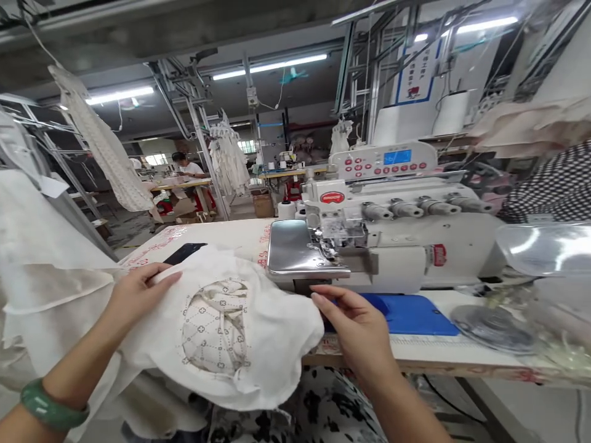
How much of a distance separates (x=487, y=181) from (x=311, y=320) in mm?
357

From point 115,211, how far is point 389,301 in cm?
496.1

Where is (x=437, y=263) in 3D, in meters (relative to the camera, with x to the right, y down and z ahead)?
(0.213, 0.086, 0.364)

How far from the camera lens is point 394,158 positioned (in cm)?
36.2

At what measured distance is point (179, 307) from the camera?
10.05 inches

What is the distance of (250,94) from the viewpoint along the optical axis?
1800mm

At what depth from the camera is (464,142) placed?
53.7 centimetres

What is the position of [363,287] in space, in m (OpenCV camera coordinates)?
(0.101, 0.136, 0.337)

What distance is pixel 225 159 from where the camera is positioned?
239.3 cm

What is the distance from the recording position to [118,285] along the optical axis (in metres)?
0.201

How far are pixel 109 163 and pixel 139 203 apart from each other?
340 millimetres

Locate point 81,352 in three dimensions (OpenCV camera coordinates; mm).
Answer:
(-218, 182, 154)

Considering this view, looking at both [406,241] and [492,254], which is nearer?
[406,241]

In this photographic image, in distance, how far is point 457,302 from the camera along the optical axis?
347mm

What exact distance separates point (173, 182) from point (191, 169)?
697 mm

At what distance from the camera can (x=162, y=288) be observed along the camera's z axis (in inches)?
9.42

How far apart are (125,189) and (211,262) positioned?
117.5 cm

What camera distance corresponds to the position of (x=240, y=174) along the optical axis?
2420mm

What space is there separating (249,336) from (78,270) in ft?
0.871
